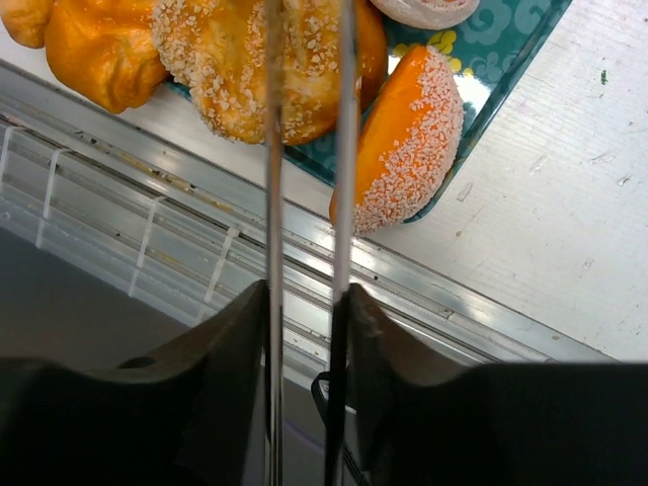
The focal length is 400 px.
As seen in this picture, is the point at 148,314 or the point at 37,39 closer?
the point at 37,39

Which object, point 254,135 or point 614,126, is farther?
point 614,126

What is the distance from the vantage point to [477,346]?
29.6cm

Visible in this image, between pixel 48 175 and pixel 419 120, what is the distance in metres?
0.320

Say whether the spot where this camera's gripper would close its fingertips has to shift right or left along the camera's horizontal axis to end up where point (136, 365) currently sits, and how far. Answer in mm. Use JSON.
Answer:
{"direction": "left", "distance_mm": 29}

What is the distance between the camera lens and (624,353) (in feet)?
0.879

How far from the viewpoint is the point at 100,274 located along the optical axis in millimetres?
350

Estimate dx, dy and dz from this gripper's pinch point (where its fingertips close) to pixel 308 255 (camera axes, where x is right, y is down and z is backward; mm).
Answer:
(-6, -11, -157)

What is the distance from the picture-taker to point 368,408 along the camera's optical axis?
0.291 feet

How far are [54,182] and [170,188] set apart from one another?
4.43 inches

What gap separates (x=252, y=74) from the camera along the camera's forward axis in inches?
7.87

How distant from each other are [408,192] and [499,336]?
14.7cm

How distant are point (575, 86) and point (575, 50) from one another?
2.1 centimetres

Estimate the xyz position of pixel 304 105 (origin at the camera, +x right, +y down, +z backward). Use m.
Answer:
(-0.011, -0.075, -0.208)

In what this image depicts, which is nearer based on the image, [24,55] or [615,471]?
[615,471]

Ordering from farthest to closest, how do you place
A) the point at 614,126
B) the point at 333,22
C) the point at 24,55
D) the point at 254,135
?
the point at 24,55
the point at 614,126
the point at 254,135
the point at 333,22

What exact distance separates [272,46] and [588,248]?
23.2 centimetres

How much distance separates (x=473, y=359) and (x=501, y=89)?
189 millimetres

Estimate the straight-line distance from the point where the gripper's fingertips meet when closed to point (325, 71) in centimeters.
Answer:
11.7

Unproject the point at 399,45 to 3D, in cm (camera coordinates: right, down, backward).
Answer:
(4.8, -13.1, -25.3)

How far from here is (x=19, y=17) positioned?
25.3 cm

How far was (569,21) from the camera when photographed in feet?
0.768

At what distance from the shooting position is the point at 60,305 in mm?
369

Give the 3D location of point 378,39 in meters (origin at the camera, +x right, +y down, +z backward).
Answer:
(0.030, -0.117, -0.220)

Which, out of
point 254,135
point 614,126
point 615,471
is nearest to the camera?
point 615,471

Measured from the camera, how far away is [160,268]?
1.103ft

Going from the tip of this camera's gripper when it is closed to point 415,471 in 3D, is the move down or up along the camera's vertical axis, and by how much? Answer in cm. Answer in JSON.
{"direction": "down", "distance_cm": 1.6}
